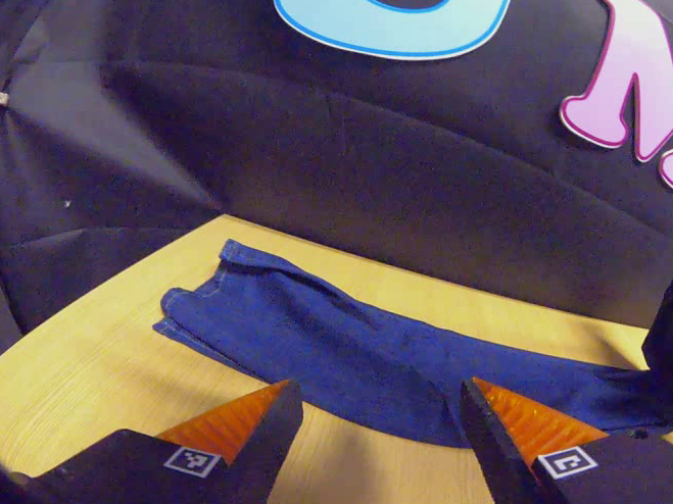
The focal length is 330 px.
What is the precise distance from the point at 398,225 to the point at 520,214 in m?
0.173

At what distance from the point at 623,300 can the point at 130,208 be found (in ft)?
3.142

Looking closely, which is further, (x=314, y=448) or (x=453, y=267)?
(x=453, y=267)

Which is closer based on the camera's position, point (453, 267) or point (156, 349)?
point (156, 349)

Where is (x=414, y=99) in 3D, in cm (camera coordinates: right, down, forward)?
(8.4, -20.0, 33.1)

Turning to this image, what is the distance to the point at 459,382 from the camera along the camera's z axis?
0.311 meters

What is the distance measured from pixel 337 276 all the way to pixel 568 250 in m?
0.347

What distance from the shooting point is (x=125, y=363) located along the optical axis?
25.6cm

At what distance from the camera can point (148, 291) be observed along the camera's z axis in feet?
1.165

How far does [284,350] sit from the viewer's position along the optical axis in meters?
0.314

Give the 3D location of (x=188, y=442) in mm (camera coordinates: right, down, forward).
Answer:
(-57, 78, 91)

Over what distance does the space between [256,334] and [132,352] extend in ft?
0.455

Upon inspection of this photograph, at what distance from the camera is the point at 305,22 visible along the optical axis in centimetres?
29.6

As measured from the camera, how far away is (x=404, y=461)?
0.725 ft

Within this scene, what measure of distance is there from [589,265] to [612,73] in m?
0.329

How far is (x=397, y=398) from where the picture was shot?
27.8cm

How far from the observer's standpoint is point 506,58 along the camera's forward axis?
0.861 feet

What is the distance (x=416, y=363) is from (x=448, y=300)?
160mm

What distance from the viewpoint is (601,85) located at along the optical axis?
0.235 m

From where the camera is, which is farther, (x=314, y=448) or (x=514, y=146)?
(x=514, y=146)

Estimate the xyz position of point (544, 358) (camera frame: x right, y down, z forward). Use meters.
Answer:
(0.273, 0.169, 0.353)
